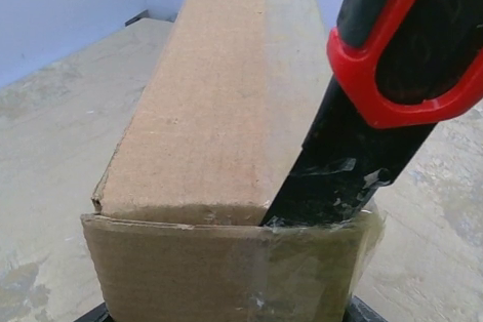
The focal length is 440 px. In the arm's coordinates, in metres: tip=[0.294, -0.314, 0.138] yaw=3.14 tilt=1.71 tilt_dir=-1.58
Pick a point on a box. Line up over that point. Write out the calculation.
Box: pixel (222, 283)
Spot straight below the gripper: (234, 296)
Gap right in the picture ≈ 0.001 m
Gap up in the picture ≈ -0.028 m (measured parallel to the ground, though from here the point appears above the landing spot)
Picture right, in the arm's axes = (cos(yaw), sin(yaw)) = (cos(3.14), sin(3.14)) = (-1.000, 0.002)
Picture up, in the arm's axes = (-sin(yaw), cos(yaw)) = (-0.002, -1.000)
Move = gap right * picture right + gap up * picture up = 0.001 * (-1.000, 0.002) + (-0.028) * (-0.002, -1.000) = (-0.001, 0.028) m
Target = tip + move = (0.294, -0.314) + (-0.001, 0.028) = (0.293, -0.286) m
Length of the move = sqrt((-0.001)^2 + 0.028^2) = 0.028 m
Lined up already (within 0.02 m)? 0.028 >= 0.02, so no
